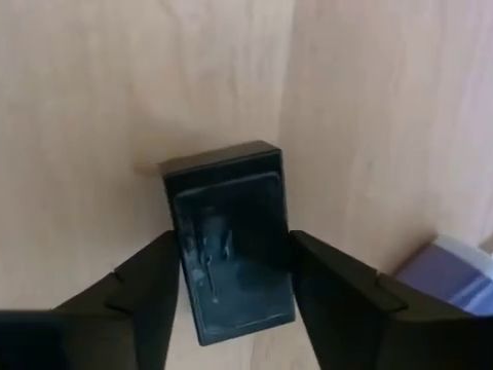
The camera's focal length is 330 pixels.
the purple plug at 466,269 left/right from fingers	Right: 3.1 in.
gripper-frame offset to the small black block at 230,238	Left: 0.1 in / up: 0.3 in / back: 0.3 in.
lens-to-purple plug at 466,269 distance	4.4 in.
